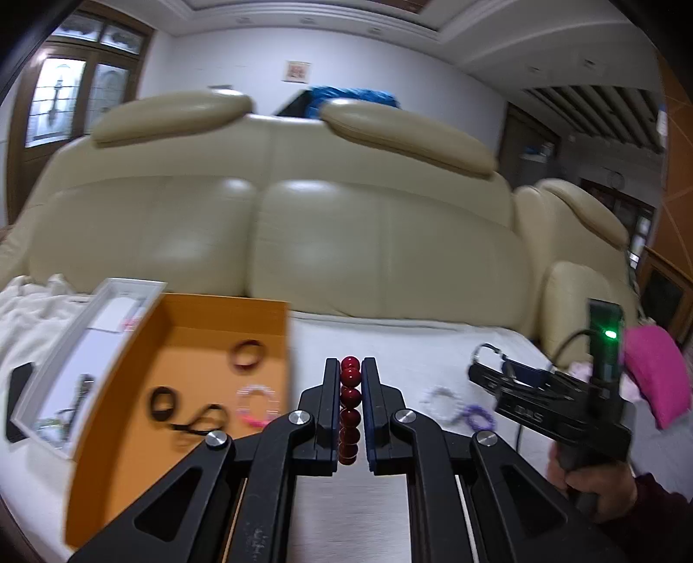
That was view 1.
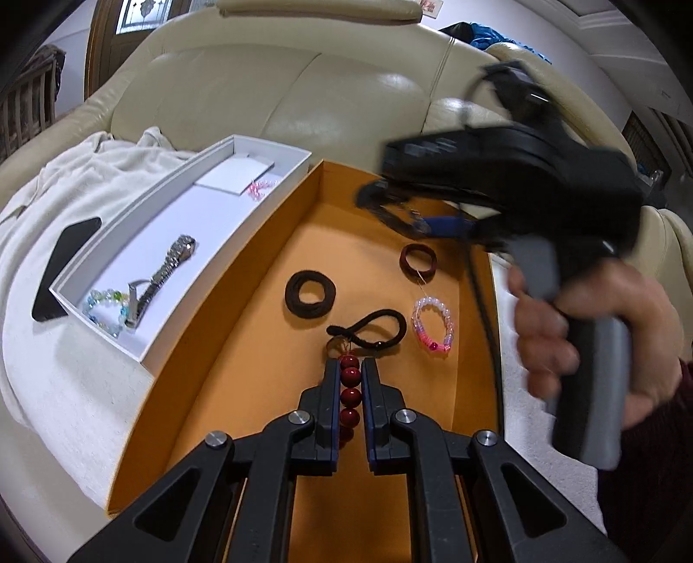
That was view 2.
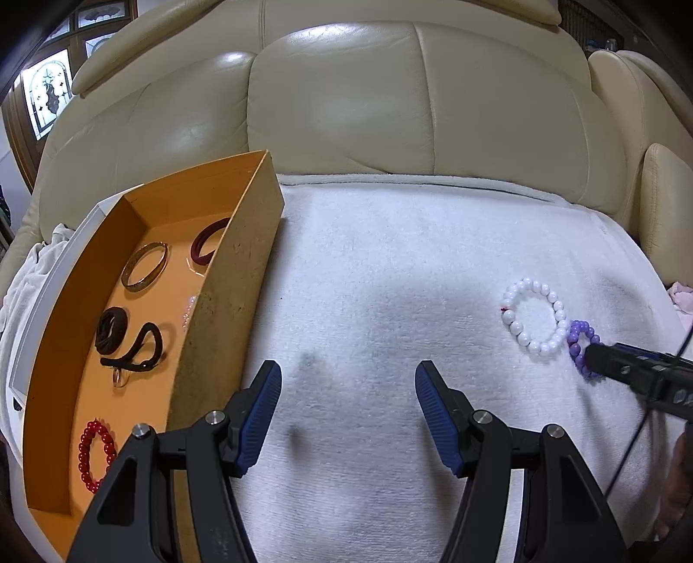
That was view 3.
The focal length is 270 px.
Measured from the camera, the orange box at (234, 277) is 6 in away.
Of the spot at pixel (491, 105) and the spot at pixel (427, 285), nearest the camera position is the spot at pixel (427, 285).
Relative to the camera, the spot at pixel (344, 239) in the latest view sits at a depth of 9 in.
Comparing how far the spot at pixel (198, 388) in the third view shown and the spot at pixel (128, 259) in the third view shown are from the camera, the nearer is the spot at pixel (198, 388) in the third view shown.
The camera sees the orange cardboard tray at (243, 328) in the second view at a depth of 8 in.
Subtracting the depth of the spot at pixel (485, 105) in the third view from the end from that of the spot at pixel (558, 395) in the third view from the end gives -109 in.
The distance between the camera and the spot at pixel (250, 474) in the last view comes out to 5 in.
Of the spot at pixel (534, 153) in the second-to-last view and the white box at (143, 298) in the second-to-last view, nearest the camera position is the spot at pixel (534, 153) in the second-to-last view.
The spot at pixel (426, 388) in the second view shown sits 8 in from the camera.
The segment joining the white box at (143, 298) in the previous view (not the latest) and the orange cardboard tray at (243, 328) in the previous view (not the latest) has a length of 4 in.
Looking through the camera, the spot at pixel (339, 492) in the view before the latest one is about 6 in away.
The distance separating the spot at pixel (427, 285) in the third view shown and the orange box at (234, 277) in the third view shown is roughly 5 in.
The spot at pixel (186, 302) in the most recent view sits 7 in from the camera.
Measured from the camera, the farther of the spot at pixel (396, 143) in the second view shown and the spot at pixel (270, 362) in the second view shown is the spot at pixel (270, 362) in the second view shown.
